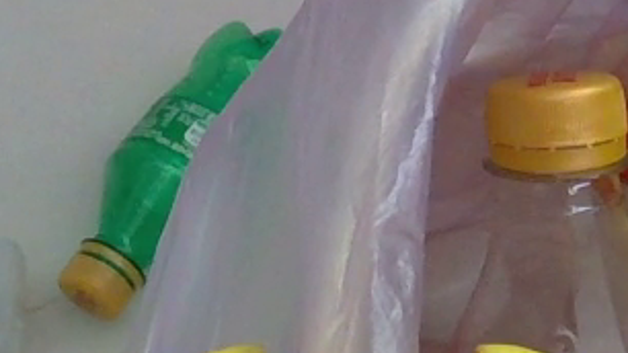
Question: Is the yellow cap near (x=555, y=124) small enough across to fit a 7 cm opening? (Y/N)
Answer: Y.

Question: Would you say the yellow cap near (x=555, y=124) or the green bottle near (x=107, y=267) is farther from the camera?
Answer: The green bottle is further.

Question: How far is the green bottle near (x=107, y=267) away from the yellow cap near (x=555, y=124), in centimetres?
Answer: About 22.3 cm.

